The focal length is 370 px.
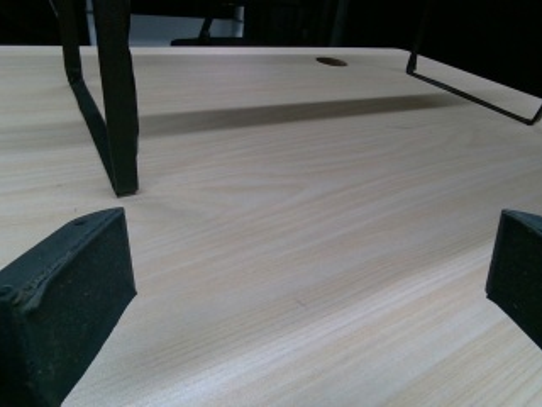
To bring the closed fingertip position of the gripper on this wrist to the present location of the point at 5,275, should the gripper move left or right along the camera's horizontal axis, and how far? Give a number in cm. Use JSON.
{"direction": "left", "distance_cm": 5.8}

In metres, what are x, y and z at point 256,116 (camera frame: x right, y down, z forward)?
(-0.013, -0.080, 0.338)

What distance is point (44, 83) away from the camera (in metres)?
0.336

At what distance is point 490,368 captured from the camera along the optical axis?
0.491 ft

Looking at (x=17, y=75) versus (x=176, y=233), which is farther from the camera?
(x=17, y=75)

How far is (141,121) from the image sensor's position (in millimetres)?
299

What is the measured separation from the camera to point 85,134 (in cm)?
26.8

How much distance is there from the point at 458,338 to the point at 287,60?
0.455 meters

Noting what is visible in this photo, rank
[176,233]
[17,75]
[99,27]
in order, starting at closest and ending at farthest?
[99,27]
[176,233]
[17,75]

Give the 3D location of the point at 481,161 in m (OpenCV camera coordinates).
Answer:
(0.186, -0.037, 0.321)

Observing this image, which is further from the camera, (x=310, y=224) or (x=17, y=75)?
(x=17, y=75)

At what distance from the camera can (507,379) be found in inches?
5.78

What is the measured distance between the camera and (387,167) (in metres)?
0.289

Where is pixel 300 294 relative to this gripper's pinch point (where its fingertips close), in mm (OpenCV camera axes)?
(3, 35, 58)

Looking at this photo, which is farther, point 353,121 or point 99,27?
point 353,121

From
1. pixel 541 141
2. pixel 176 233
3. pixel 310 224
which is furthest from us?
pixel 541 141

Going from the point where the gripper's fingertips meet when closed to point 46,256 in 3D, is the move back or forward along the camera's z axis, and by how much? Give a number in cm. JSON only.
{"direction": "back", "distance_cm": 4.2}

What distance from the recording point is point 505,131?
398 millimetres

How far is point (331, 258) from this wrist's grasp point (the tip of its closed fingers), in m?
0.085

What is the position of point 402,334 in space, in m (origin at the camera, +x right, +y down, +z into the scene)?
(0.057, 0.057, 0.159)

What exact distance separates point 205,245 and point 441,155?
0.768 feet

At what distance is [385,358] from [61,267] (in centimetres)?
12.7

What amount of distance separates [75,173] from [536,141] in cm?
43.4

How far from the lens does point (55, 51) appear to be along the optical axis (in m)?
0.422

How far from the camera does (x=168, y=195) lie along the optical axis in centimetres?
22.1

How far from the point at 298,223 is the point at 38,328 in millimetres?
163

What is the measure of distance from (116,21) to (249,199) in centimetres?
11.6
